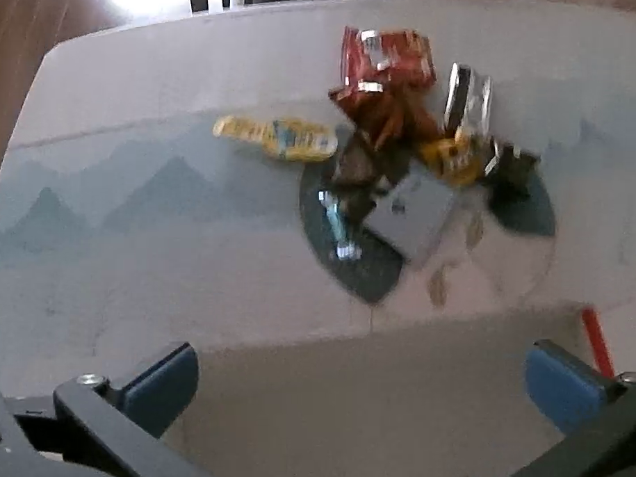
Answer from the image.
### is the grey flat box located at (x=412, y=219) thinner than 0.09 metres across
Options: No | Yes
Yes

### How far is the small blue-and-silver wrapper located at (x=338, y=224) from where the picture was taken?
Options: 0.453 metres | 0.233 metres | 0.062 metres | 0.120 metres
0.453 metres

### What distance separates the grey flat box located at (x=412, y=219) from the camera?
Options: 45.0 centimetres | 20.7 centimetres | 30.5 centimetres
45.0 centimetres

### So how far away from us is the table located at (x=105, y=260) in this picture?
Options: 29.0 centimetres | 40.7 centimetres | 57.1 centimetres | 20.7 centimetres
40.7 centimetres

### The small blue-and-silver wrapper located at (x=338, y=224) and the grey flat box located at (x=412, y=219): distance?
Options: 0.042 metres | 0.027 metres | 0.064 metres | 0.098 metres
0.064 metres

